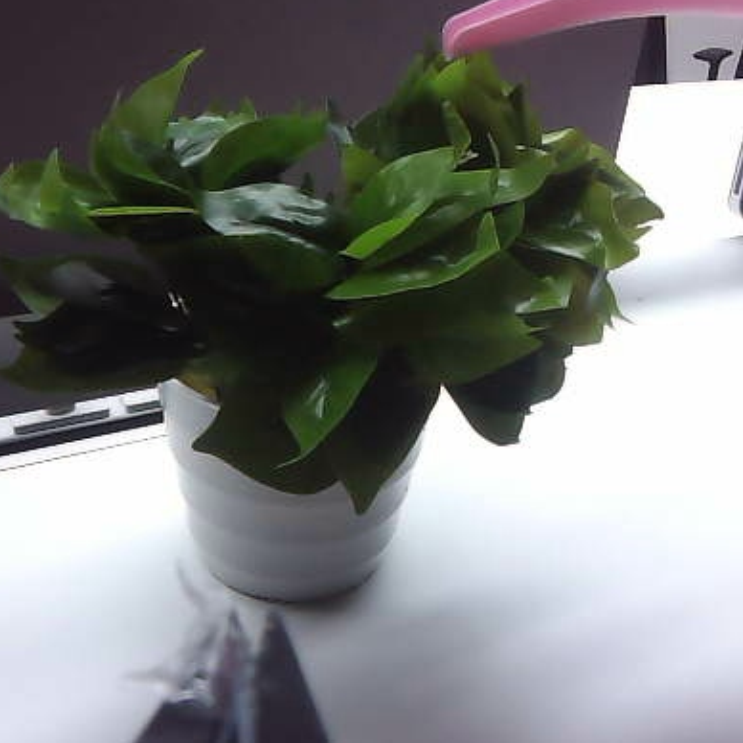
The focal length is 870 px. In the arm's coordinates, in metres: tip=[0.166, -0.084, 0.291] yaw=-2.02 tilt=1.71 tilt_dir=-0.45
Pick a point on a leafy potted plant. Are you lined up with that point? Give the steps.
Leafy potted plant: pixel (318, 316)
Spot straight below the gripper: below the picture
Offset right in the picture ≈ 0.002 m
Offset up in the picture ≈ 0.224 m
Picture right, in the arm's axes = (cos(yaw), sin(yaw)) = (cos(-2.02), sin(-2.02)) = (-0.434, -0.901)
Picture up, in the arm's axes = (-sin(yaw), cos(yaw)) = (0.901, -0.434)
Move = offset right · picture right + offset up · picture up = 0.002 · (-0.434, -0.901) + 0.224 · (0.901, -0.434) = (0.201, -0.099) m
Target = tip + move = (0.166, -0.084) + (0.201, -0.099) = (0.367, -0.183) m
Distance to move = √(0.201² + (-0.099)²) = 0.224 m
Lined up (within 0.02 m)? 0.224 ≥ 0.02, so no
